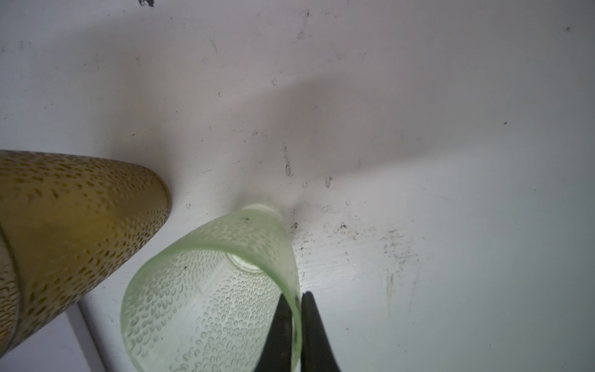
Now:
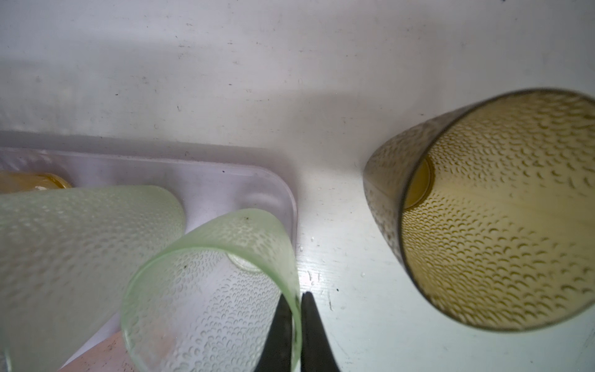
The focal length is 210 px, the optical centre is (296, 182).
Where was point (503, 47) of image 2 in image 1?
[167, 48]
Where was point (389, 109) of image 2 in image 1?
[97, 142]
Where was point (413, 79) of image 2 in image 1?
[104, 107]
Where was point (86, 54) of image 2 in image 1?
out of view
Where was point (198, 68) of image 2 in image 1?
out of view
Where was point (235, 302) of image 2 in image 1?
moved
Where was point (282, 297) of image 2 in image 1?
on the gripper
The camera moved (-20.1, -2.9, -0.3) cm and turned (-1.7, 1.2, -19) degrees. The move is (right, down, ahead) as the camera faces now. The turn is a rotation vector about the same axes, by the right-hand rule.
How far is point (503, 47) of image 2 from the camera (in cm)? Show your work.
Same point in image 1: (167, 48)
Lens distortion: small, but non-square pixels can throw off triangulation
Depth ≈ 14.3 cm
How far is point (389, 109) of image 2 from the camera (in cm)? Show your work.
Same point in image 1: (97, 142)
Lens distortion: small
With the camera's turn undone = (97, 142) rotated by (1.7, -1.2, 19) degrees = (112, 69)
Disparity in x = 112 - 389 = -277 px
Pixels from centre = 112 - 296 = -184 px
Depth = (focal length * move right - pixels from centre * move ahead) / disparity = (210 * (-20.1) - (-184) * (-0.3)) / (-277) = (-4221 - 55.2) / (-277) = -4276.2 / (-277) = 15.4 cm
